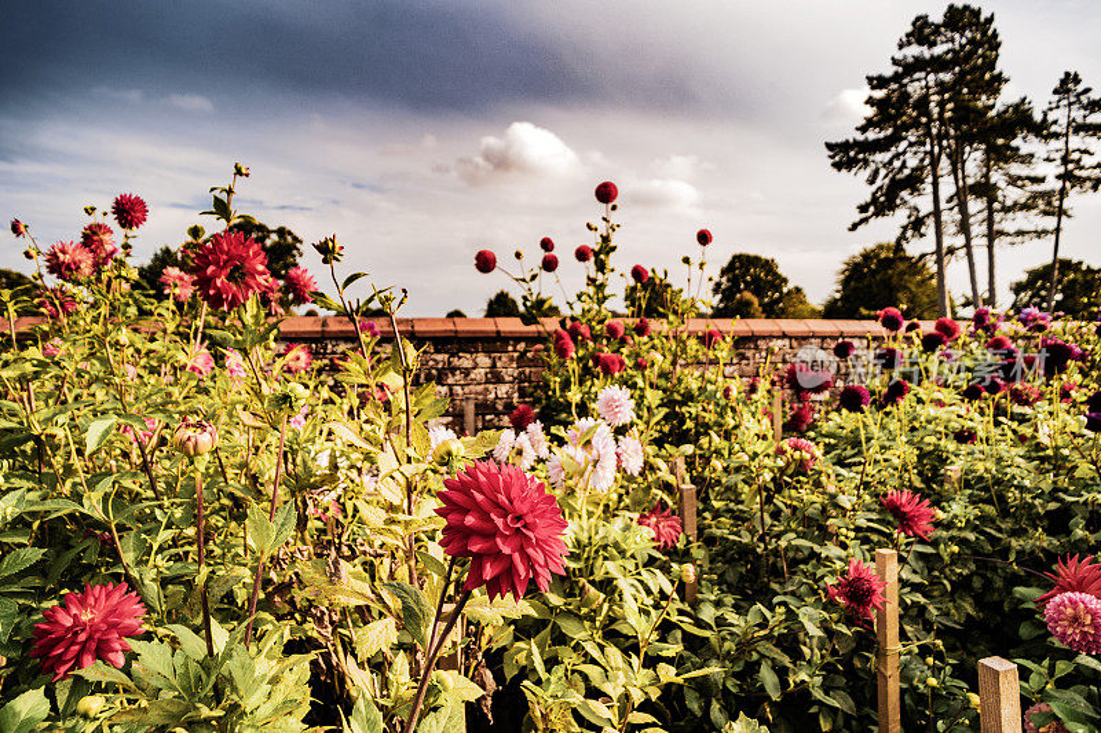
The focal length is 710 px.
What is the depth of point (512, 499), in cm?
74.5
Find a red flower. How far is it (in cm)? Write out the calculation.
Location: (503, 528)
Endpoints: (461, 471), (545, 589)
Size in the image = sqrt((545 - 461)^2 + (589 - 471)^2) = 145 px
Actual size: about 15.1 cm
Depth = focal length * actual size / size in the image = 710 * 15.1 / 145 = 73.9 cm
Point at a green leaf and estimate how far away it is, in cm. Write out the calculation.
Location: (413, 611)
Endpoints: (401, 583), (427, 645)
Size in the image = sqrt((427 - 401)^2 + (645 - 583)^2) = 67 px
Actual size: about 7.9 cm
Depth = focal length * actual size / size in the image = 710 * 7.9 / 67 = 83.7 cm
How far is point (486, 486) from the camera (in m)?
0.749
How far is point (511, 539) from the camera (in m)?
0.732
